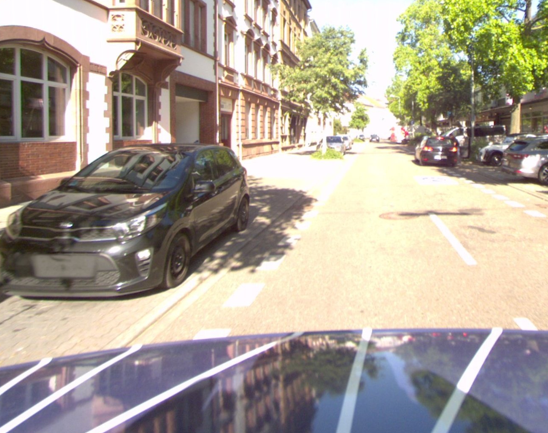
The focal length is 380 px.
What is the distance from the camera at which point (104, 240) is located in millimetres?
4142

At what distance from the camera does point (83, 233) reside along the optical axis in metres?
4.08

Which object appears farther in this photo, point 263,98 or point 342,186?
point 263,98

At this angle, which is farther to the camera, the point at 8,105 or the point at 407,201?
the point at 8,105

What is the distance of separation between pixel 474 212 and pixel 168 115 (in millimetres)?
11753

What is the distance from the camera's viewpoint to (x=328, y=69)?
19.9 meters

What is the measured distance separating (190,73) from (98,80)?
5498 millimetres

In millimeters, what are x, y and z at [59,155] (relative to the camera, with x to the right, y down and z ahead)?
(-5071, -1608, 10927)

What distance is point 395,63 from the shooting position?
4306 centimetres

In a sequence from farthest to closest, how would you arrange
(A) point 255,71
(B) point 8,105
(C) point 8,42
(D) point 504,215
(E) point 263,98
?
(E) point 263,98
(A) point 255,71
(B) point 8,105
(C) point 8,42
(D) point 504,215

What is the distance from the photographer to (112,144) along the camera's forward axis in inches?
499

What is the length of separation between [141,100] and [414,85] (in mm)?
35146

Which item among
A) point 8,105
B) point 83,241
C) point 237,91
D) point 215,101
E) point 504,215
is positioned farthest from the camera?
point 237,91

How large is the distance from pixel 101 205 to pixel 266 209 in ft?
16.2

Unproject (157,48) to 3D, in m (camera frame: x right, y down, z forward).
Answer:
(-3.61, -5.36, 12.71)

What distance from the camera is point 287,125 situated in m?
33.7

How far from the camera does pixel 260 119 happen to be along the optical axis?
25763mm

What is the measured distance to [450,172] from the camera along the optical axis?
48.6 ft

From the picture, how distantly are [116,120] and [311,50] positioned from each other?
1321 centimetres

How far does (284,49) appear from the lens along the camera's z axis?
101ft

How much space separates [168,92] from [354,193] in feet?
27.7

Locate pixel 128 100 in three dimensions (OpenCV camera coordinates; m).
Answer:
(-5.32, -4.46, 15.73)

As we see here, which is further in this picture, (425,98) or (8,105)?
(425,98)
